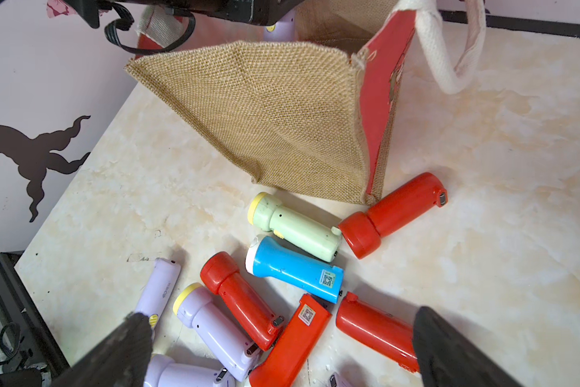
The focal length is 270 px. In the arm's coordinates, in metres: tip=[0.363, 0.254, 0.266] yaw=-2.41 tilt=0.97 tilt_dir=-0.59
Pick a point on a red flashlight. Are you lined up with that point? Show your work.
Red flashlight: pixel (376, 333)
Spot straight below the gripper: (354, 321)
Error right in the image ≈ 0.021 m
Error up in the image ≈ -0.009 m
Image right, in the arm's axes = (cos(yaw), sin(yaw)) = (cos(-2.41), sin(-2.41)) = (-0.744, -0.668)
Image up, in the arm's axes = (-sin(yaw), cos(yaw)) = (0.668, -0.744)
Move = error right × image right + error up × image up = 0.021 × (-0.744, -0.668) + (-0.009) × (0.668, -0.744) = (-0.022, -0.007) m
Target = tip + move = (0.363, 0.254) + (-0.022, -0.007) = (0.341, 0.247) m
Distance to move = √((-0.022)² + (-0.007)²) = 0.023 m
Lined up (within 0.02 m)? 0.023 ≥ 0.02, so no
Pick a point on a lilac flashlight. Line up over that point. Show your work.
Lilac flashlight: pixel (160, 287)
Spot straight below the gripper: (354, 321)
Error right in the image ≈ -0.263 m
Error up in the image ≈ 0.038 m
Image right, in the arm's axes = (cos(yaw), sin(yaw)) = (cos(-2.41), sin(-2.41)) = (-0.744, -0.668)
Image up, in the arm's axes = (-sin(yaw), cos(yaw)) = (0.668, -0.744)
Move = error right × image right + error up × image up = -0.263 × (-0.744, -0.668) + 0.038 × (0.668, -0.744) = (0.221, 0.147) m
Target = tip + move = (0.363, 0.254) + (0.221, 0.147) = (0.584, 0.401) m
Distance to move = √(0.221² + 0.147²) = 0.265 m
Lined up before the move (within 0.02 m)? 0.265 ≥ 0.02, so no
